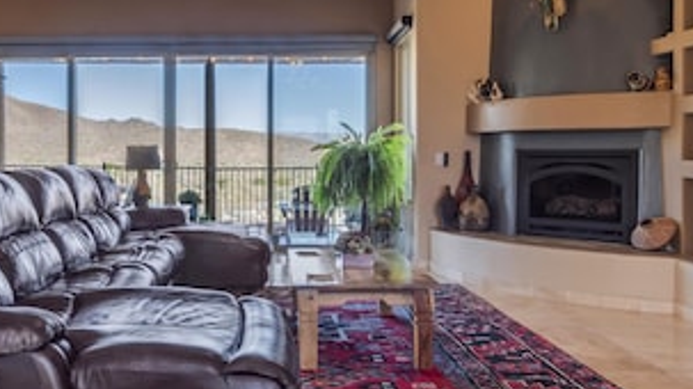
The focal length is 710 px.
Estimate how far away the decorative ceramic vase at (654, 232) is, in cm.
492.2
